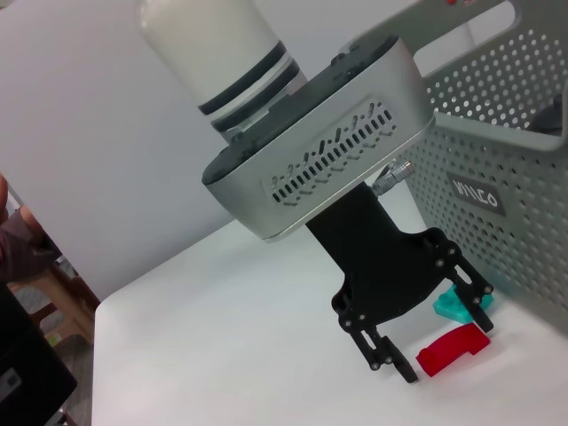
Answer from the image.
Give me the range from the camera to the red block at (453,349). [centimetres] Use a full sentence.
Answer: From the lens, the red block at (453,349) is about 36 cm away.
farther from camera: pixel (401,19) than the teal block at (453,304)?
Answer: Yep
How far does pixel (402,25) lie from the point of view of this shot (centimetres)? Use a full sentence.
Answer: The distance between the camera and pixel (402,25) comes out to 47 cm.
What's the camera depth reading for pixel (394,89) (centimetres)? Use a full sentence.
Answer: The distance between the camera and pixel (394,89) comes out to 23 cm.
